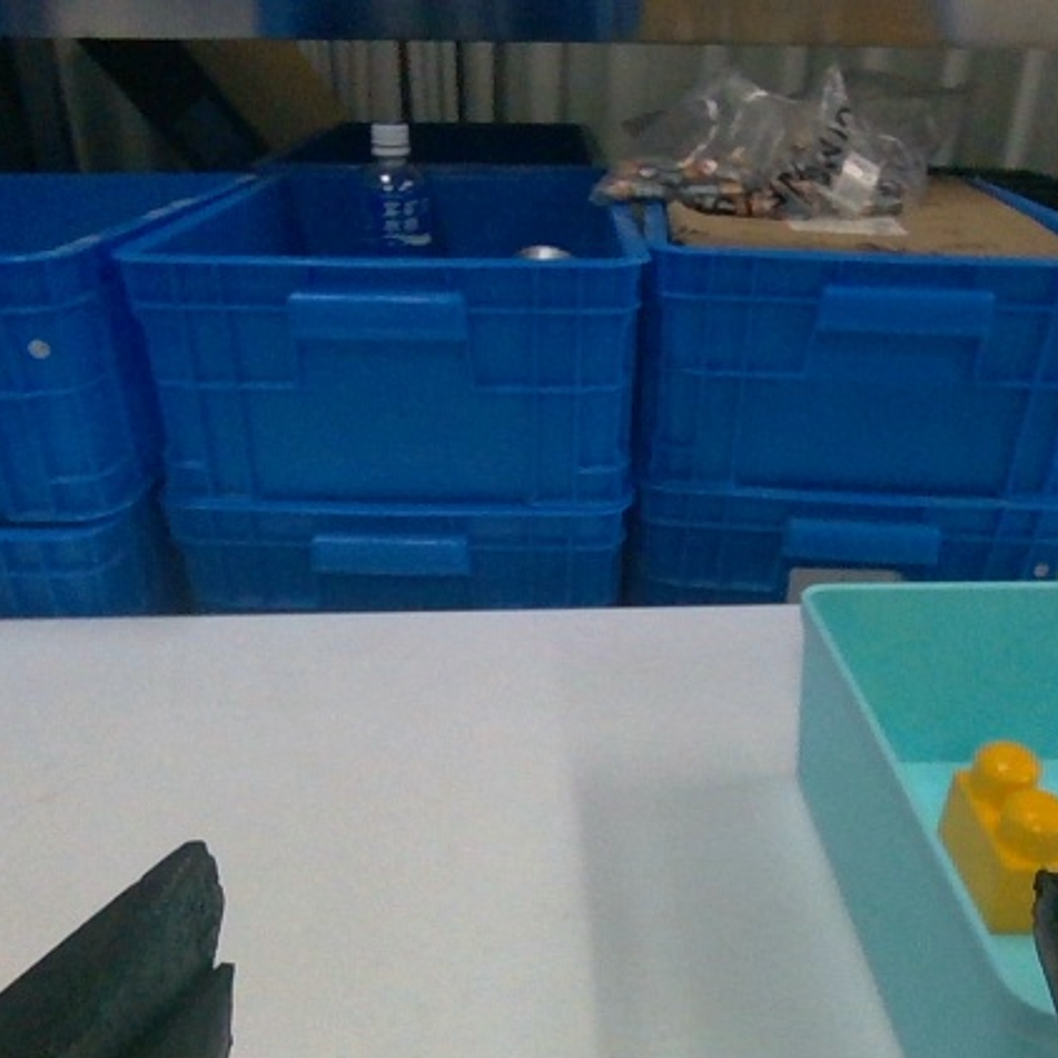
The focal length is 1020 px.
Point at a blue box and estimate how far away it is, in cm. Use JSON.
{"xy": [327, 374], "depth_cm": 61.6}
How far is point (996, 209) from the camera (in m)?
0.82
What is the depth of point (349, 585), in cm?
68.8
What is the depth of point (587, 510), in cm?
66.4
